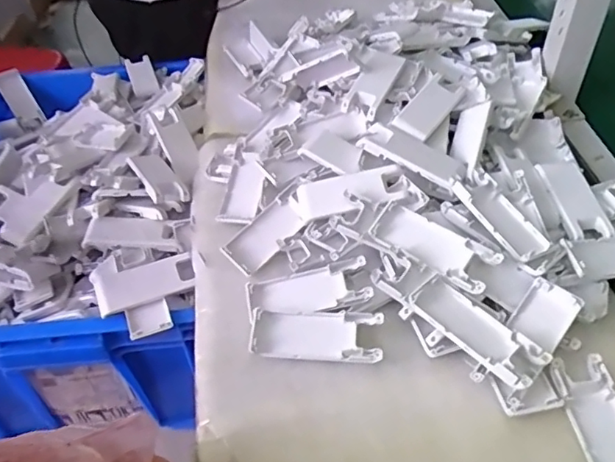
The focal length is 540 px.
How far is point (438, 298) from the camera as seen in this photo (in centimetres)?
42.7

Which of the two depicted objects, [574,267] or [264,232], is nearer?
[574,267]

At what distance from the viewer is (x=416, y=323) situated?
17.31 inches

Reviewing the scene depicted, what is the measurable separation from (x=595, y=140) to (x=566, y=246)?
0.227 meters

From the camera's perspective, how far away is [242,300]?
460 millimetres

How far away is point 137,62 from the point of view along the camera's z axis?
0.850 m

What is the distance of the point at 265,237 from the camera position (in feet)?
1.648

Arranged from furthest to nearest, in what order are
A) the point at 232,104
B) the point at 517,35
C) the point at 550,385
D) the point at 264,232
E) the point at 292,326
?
the point at 517,35
the point at 232,104
the point at 264,232
the point at 292,326
the point at 550,385

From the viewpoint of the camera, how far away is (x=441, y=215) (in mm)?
487

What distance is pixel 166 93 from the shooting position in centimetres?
74.8

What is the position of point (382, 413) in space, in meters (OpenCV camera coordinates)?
(0.056, 0.135, 0.400)

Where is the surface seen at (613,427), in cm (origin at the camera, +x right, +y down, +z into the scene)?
(21.3, 13.6, 37.6)

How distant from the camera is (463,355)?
16.57 inches

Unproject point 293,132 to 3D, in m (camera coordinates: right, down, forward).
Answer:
(-0.015, -0.105, 0.571)

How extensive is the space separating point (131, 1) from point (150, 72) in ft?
0.430

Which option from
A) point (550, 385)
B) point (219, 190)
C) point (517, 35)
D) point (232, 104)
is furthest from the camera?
point (517, 35)

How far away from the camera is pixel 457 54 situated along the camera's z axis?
2.253 feet

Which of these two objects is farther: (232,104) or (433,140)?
(232,104)

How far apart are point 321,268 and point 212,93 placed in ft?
1.240

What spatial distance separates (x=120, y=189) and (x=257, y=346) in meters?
0.255

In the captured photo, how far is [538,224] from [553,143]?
143 mm

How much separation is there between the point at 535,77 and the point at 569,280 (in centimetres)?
28.7

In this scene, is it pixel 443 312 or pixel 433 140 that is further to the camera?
pixel 433 140
